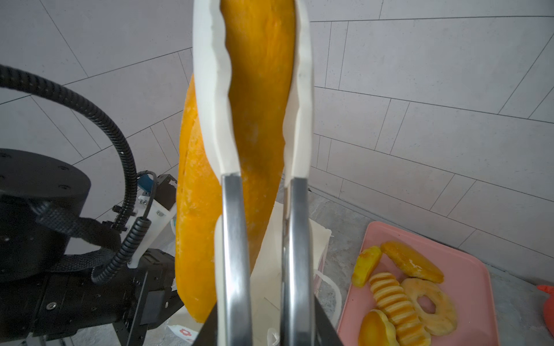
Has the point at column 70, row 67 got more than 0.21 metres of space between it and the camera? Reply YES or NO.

YES.

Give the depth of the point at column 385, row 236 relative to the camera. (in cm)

55.7 centimetres.

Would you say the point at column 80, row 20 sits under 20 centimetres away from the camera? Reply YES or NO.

NO.

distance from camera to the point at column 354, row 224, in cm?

59.7 centimetres.

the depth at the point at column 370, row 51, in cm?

41.3 centimetres.

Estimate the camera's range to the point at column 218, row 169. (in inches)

2.6 inches.

